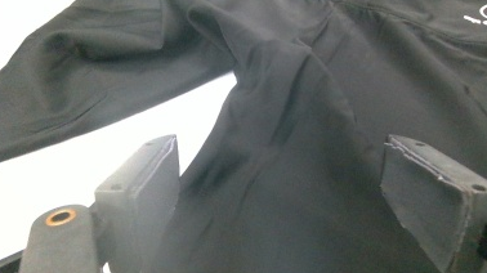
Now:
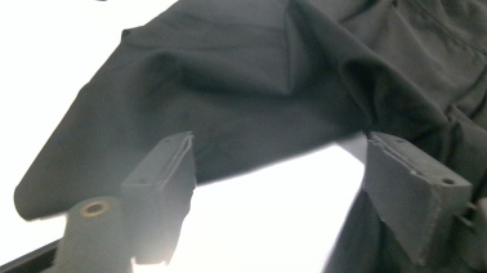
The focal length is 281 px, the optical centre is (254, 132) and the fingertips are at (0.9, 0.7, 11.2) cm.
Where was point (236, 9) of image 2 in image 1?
out of view
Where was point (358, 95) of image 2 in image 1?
[215, 40]
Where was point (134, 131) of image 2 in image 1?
[44, 97]
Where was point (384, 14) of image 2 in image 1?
out of view
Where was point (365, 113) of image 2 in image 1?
[227, 54]
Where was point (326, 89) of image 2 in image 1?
[201, 45]
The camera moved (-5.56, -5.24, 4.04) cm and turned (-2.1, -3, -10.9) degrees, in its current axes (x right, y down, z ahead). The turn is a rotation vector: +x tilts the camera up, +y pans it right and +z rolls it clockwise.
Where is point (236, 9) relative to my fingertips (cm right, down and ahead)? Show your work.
In image 1: out of view, so can't triangulate
Depth by eye ≈ 19.4 cm
Right of the camera = (x − centre x) × depth ÷ focal length = (236 − 254) × 19.4 ÷ 281 = -1.2 cm
Down from the camera = (y − centre y) × depth ÷ focal length = (9 − 132) × 19.4 ÷ 281 = -8.5 cm
Offset = (right, down, depth) − fingertips = (-1.2, -8.5, 19.4) − (0.9, 0.7, 11.2) = (-2.1, -9.2, 8.2) cm
Is that point where the fingertips would close? no
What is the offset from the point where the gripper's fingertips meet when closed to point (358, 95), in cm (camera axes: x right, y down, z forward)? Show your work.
In image 1: (215, 40)
Lens distortion: small
Without the rotation = (215, 40) rotated by (2.1, 3, 10.9) degrees = (249, 25)
Shift in x = 249 − 358 = -109 px
Pixels from centre = 249 − 254 = -5 px
Depth = (focal length × move right − pixels from centre × move ahead) ÷ shift = (281 × (-5.56) − (-5) × 4.04) ÷ (-109) = (-1562.36 − (-20.2)) ÷ (-109) = -1542.16 ÷ (-109) = 14.1 cm
Right of the camera = (x − centre x) × depth ÷ focal length = (358 − 254) × 14.1 ÷ 281 = 5.2 cm
Down from the camera = (y − centre y) × depth ÷ focal length = (95 − 132) × 14.1 ÷ 281 = -1.9 cm
Offset = (right, down, depth) − fingertips = (5.2, -1.9, 14.1) − (0.9, 0.7, 11.2) = (4.3, -2.6, 2.9) cm
Is that point where the fingertips would close? no
